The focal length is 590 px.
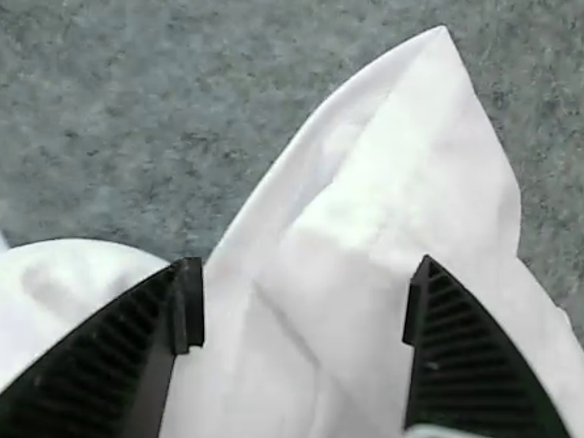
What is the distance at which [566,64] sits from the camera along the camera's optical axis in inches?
7.15

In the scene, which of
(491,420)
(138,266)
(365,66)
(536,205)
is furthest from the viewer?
(536,205)

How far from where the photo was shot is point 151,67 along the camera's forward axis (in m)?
0.148

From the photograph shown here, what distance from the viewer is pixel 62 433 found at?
0.081 meters

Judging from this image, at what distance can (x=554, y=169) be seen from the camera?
0.186 metres

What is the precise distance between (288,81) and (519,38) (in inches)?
2.73

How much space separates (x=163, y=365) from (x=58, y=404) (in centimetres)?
2.5

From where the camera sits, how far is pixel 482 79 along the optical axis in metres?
0.174

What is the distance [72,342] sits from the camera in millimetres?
96

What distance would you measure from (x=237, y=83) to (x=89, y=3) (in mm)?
42

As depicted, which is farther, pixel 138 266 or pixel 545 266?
pixel 545 266

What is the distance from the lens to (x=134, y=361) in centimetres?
9.9

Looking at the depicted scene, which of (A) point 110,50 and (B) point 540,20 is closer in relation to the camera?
(A) point 110,50

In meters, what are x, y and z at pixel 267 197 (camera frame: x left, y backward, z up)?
(0.006, -0.155, 0.006)

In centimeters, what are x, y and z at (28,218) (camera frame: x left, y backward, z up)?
(6.6, -14.5, 0.0)

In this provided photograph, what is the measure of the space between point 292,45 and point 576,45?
0.283 ft

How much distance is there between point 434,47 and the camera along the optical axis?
0.532 feet

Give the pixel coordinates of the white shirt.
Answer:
[375,224]
